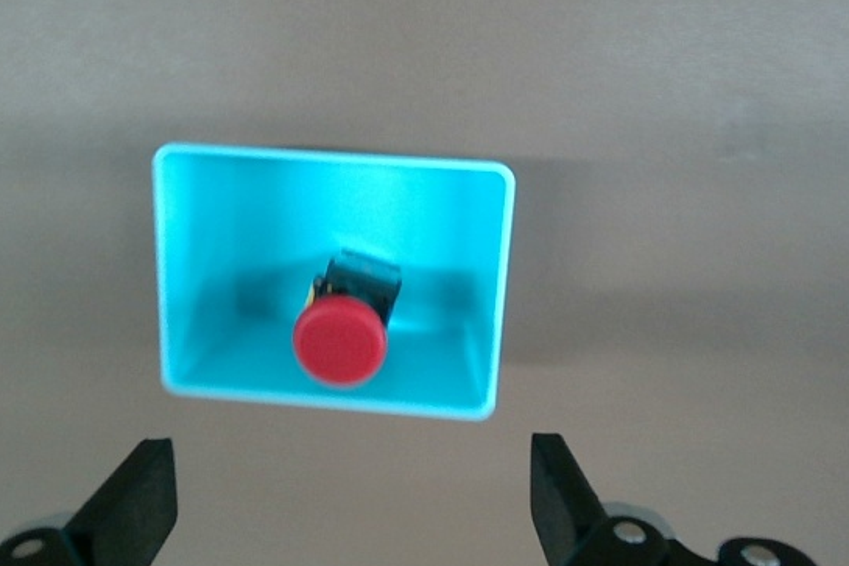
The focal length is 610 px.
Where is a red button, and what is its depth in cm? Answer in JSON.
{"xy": [338, 336], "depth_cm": 24.1}
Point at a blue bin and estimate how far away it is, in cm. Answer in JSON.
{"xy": [253, 222], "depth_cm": 31.7}
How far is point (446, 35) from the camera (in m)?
0.293
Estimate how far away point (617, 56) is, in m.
0.289
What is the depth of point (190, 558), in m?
0.367
